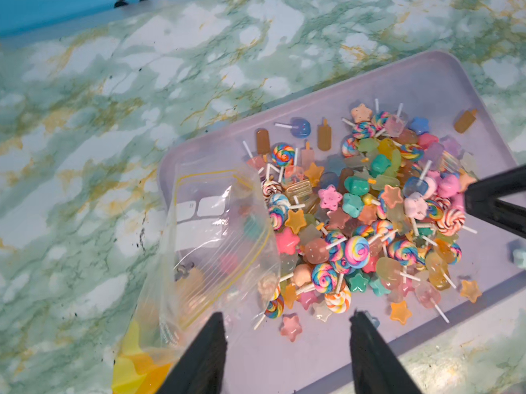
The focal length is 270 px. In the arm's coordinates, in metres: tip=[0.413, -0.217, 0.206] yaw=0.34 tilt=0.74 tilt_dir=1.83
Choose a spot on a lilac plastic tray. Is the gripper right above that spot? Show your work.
Lilac plastic tray: pixel (281, 375)
Spot straight below the gripper: (272, 287)
Error right in the image ≈ 0.011 m
Error up in the image ≈ -0.083 m
Image right, in the arm's axes = (cos(yaw), sin(yaw)) = (cos(0.34), sin(0.34)) = (0.943, 0.333)
Image up, in the arm's axes = (-sin(yaw), cos(yaw)) = (-0.333, 0.943)
Move = error right × image right + error up × image up = 0.011 × (0.943, 0.333) + (-0.083) × (-0.333, 0.943) = (0.038, -0.075) m
Target = tip + move = (0.413, -0.217) + (0.038, -0.075) = (0.451, -0.292) m
Length of the move = √(0.038² + (-0.075)²) = 0.084 m
Lined up (within 0.02 m)? 0.084 ≥ 0.02, so no
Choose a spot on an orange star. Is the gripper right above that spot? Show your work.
Orange star: pixel (401, 313)
Spot straight below the gripper: (272, 287)
Error right in the image ≈ 0.133 m
Error up in the image ≈ -0.032 m
Image right, in the arm's axes = (cos(yaw), sin(yaw)) = (cos(0.34), sin(0.34)) = (0.943, 0.333)
Image up, in the arm's axes = (-sin(yaw), cos(yaw)) = (-0.333, 0.943)
Move = error right × image right + error up × image up = 0.133 × (0.943, 0.333) + (-0.032) × (-0.333, 0.943) = (0.136, 0.014) m
Target = tip + move = (0.413, -0.217) + (0.136, 0.014) = (0.549, -0.203) m
Length of the move = √(0.136² + 0.014²) = 0.137 m
Lined up (within 0.02 m)? 0.137 ≥ 0.02, so no
